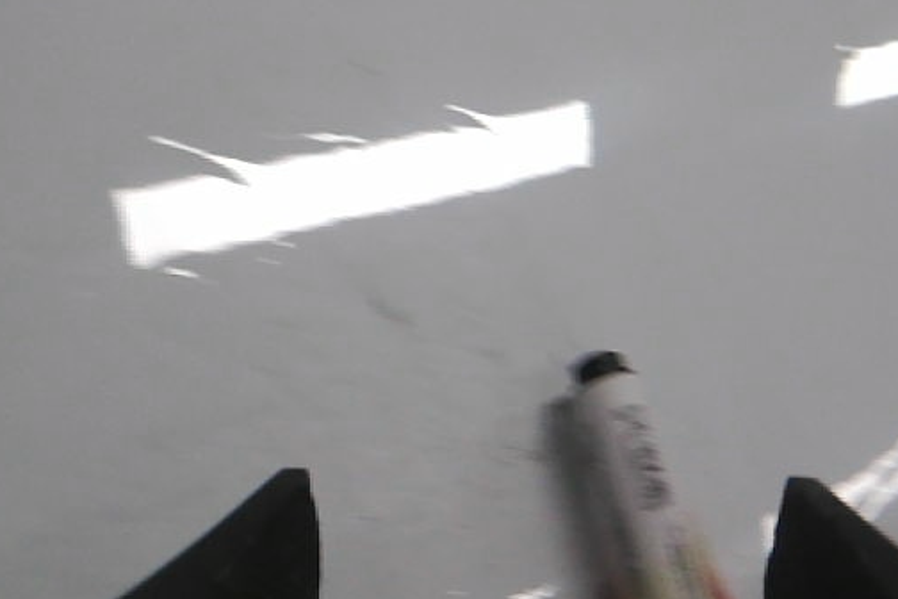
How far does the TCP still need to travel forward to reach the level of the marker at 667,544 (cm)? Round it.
8 cm

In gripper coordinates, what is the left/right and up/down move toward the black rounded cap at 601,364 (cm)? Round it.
right: 2 cm / down: 3 cm

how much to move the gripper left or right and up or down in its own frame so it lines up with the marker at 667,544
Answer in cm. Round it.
right: 3 cm / down: 6 cm

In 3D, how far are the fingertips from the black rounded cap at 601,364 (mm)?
116 mm

